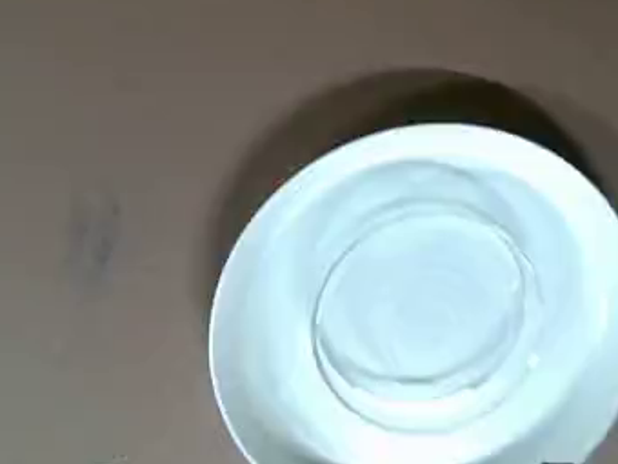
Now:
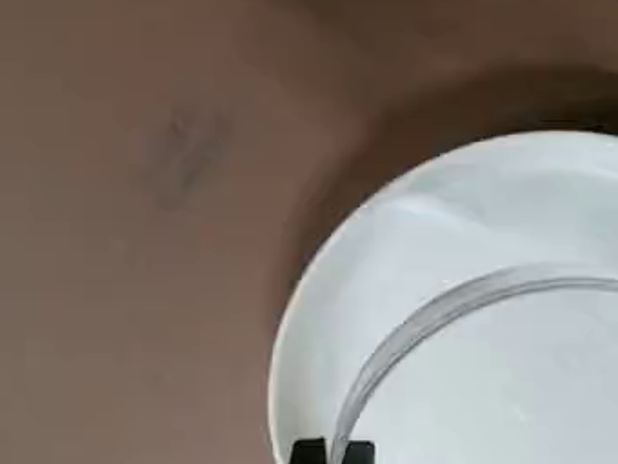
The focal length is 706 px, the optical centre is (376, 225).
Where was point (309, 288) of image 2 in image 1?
[222, 313]
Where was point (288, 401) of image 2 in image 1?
[238, 403]
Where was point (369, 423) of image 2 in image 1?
[312, 398]
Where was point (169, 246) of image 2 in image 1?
[107, 313]
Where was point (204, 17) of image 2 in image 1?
[69, 130]
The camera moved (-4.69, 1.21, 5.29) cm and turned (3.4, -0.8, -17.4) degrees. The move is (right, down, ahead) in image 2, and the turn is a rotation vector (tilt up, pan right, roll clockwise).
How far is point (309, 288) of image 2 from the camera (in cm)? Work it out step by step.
Same point in image 1: (222, 313)
Lens distortion: small
With the camera's turn undone = (222, 313) rotated by (-3.4, 0.8, 17.4) degrees = (205, 306)
Parallax in x = 205 - 309 = -104 px
Pixels from centre = 205 - 376 = -171 px
Depth = (focal length * move right - pixels from centre * move ahead) / parallax = (706 * (-4.69) - (-171) * 5.29) / (-104) = (-3311.14 - (-904.59)) / (-104) = -2406.55 / (-104) = 23.1 cm
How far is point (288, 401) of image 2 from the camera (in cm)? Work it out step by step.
Same point in image 1: (238, 403)
Lens distortion: small
With the camera's turn undone = (238, 403) rotated by (-3.4, 0.8, 17.4) degrees = (192, 398)
Parallax in x = 192 - 288 = -96 px
Pixels from centre = 192 - 376 = -184 px
Depth = (focal length * move right - pixels from centre * move ahead) / parallax = (706 * (-4.69) - (-184) * 5.29) / (-96) = (-3311.14 - (-973.36)) / (-96) = -2337.78 / (-96) = 24.4 cm
